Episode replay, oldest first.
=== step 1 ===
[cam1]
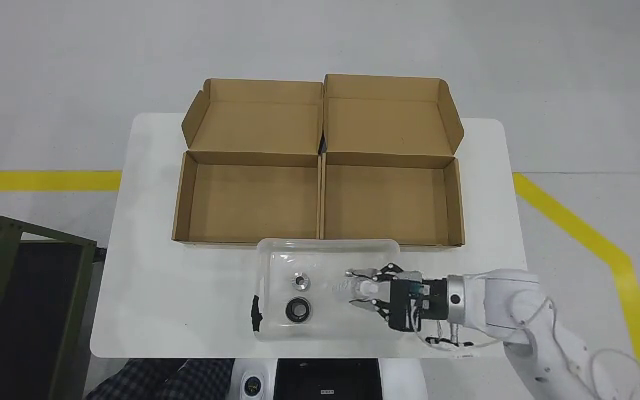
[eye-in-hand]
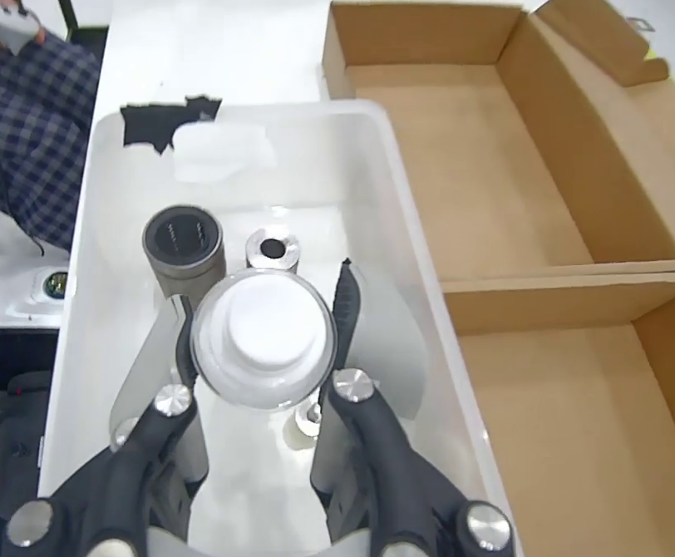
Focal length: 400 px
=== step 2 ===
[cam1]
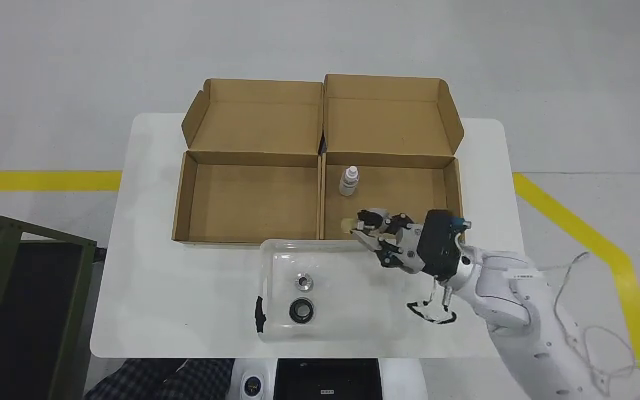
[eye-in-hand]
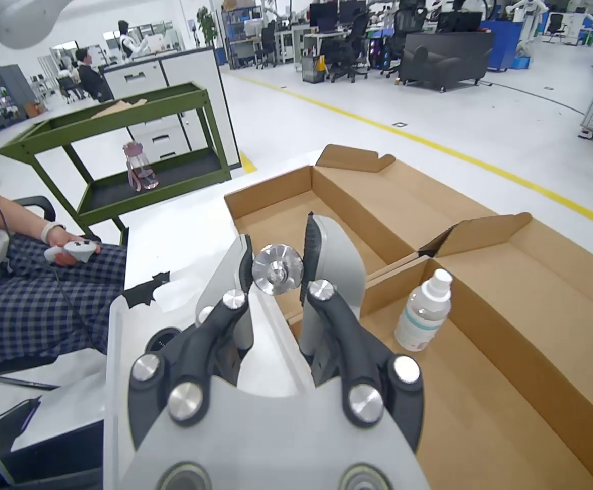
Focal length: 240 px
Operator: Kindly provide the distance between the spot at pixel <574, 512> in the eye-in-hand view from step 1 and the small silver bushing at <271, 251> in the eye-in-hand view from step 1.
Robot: 26.8 centimeters
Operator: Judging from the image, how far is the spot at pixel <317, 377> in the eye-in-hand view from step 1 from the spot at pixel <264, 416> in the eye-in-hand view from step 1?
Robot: 17.9 centimeters
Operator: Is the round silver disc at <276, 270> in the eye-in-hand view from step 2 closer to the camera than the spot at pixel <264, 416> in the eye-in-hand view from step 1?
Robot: yes
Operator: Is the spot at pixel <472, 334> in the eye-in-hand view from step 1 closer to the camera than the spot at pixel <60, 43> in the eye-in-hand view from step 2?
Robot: yes
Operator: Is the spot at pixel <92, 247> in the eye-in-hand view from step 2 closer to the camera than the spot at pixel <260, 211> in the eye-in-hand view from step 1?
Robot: no
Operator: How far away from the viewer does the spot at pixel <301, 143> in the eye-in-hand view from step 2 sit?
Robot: 229.4 centimeters
